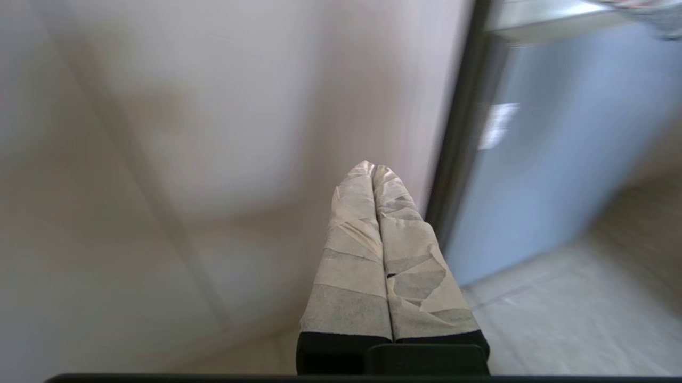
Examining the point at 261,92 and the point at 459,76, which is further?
the point at 459,76

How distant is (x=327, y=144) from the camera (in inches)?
24.17

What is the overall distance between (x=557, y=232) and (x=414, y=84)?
80.9 cm

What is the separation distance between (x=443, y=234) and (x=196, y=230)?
1.848ft

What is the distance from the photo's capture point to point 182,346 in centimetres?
87.1

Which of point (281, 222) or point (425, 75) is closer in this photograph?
point (425, 75)

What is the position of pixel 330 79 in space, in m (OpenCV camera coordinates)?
(-0.013, -0.173, 0.530)

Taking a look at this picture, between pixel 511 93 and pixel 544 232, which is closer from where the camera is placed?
pixel 511 93

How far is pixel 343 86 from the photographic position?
21.59 inches

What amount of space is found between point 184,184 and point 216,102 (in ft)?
0.49

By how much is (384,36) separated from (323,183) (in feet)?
0.92

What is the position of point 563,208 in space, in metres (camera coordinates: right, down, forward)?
(0.635, 0.040, 0.994)

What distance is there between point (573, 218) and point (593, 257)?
9.92 inches

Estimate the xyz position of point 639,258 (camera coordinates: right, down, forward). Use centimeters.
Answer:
(103.2, 22.2, 120.5)

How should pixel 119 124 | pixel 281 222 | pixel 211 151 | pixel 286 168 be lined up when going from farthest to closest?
pixel 281 222
pixel 286 168
pixel 211 151
pixel 119 124

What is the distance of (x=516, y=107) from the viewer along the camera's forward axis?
617 mm

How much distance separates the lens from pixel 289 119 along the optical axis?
1.811 feet

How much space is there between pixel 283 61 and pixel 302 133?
5.00 inches

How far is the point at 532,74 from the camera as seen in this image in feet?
1.89

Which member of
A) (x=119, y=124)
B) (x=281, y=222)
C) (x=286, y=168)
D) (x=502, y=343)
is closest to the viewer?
(x=119, y=124)

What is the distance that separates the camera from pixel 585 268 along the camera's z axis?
1.18m

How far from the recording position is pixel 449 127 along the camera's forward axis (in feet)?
2.36

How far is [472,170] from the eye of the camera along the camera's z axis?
70.2 centimetres
